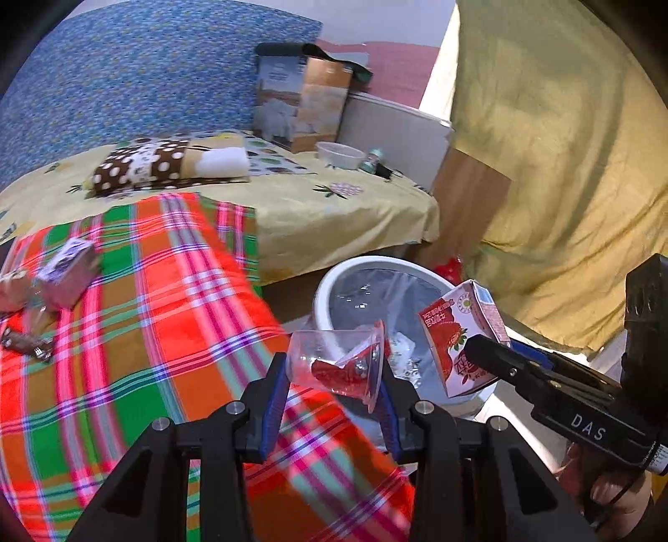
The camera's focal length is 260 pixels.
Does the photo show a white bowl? yes
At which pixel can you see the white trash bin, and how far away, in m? [330, 288], 0.289 m
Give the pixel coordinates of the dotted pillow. [167, 167]
